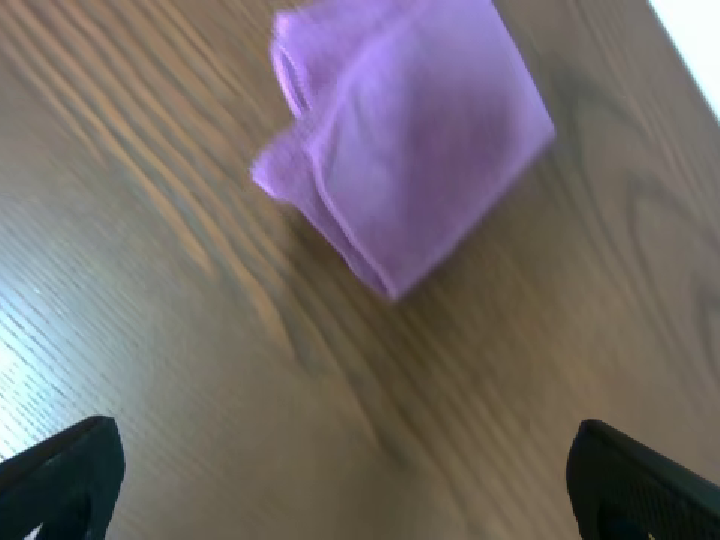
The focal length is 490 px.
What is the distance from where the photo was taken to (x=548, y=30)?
0.316 m

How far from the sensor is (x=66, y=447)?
0.249 ft

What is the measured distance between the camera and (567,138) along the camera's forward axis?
32.5cm

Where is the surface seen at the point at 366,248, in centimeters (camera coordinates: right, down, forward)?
(0.3, -1.1, 24.4)

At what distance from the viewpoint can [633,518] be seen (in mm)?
77

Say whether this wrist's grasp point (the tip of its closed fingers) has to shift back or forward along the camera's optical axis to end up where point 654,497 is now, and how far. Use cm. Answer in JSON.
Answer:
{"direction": "back", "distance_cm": 2.4}

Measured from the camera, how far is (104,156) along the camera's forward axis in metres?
0.227

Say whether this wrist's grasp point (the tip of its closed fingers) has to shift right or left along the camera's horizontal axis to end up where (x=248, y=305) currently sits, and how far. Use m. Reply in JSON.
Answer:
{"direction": "left", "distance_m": 0.054}

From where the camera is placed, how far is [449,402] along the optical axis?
0.987ft

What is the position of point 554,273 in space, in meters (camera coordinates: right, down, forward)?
(0.127, 0.002, 0.325)

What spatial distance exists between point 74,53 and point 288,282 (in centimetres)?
15.0

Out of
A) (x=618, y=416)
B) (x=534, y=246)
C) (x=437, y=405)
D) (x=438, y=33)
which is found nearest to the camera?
(x=438, y=33)

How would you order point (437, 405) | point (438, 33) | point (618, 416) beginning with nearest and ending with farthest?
point (438, 33) → point (437, 405) → point (618, 416)

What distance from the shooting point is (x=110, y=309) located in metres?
0.231

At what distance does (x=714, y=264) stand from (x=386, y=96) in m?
0.305

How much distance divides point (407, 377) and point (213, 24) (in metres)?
0.219

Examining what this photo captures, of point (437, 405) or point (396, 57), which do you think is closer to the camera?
point (396, 57)

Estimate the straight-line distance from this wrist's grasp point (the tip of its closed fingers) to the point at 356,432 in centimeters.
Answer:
19.4

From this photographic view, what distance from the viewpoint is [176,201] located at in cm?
24.0

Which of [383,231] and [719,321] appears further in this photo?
[719,321]

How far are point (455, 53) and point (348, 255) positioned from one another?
0.119 metres

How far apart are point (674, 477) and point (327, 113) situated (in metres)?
0.188

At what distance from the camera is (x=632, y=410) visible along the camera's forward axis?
355 mm

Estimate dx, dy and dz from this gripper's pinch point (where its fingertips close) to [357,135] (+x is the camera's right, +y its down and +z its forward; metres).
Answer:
(0.003, -0.097, 0.133)

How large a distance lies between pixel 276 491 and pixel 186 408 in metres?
0.069

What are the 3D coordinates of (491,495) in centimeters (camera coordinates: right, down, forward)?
(8.4, 14.5, 31.5)
